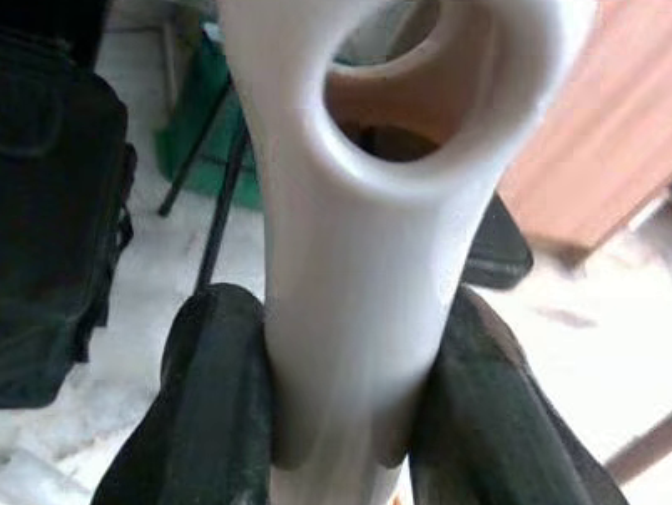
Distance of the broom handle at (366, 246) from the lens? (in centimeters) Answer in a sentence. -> The z-distance from the camera to the broom handle at (366, 246) is 6.4cm.
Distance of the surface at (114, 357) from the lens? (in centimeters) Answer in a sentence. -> The z-distance from the camera to the surface at (114, 357) is 93.8cm.
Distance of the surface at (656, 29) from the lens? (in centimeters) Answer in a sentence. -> The z-distance from the camera to the surface at (656, 29) is 127.3cm.
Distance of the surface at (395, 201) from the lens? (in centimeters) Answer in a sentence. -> The z-distance from the camera to the surface at (395, 201) is 6.1cm.
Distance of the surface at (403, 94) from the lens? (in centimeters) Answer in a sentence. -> The z-distance from the camera to the surface at (403, 94) is 6.6cm.
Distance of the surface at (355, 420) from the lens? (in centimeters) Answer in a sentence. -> The z-distance from the camera to the surface at (355, 420) is 7.9cm.
